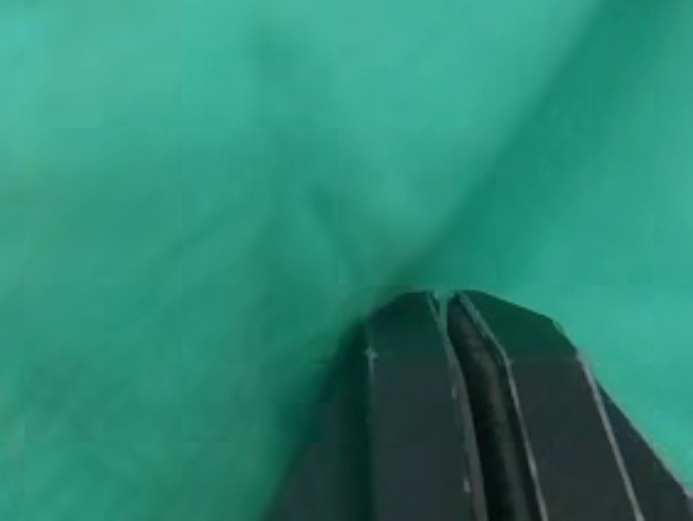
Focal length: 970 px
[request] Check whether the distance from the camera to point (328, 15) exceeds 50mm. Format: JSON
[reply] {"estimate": true}
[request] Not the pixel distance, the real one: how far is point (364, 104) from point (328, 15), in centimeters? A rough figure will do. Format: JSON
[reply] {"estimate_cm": 1}
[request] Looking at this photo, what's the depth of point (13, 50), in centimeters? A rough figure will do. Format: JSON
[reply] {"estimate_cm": 9}
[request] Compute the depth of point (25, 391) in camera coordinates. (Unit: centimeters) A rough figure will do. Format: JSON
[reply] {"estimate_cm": 7}
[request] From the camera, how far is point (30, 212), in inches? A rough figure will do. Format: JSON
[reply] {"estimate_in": 3}
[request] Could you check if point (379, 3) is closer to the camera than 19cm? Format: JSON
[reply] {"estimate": true}
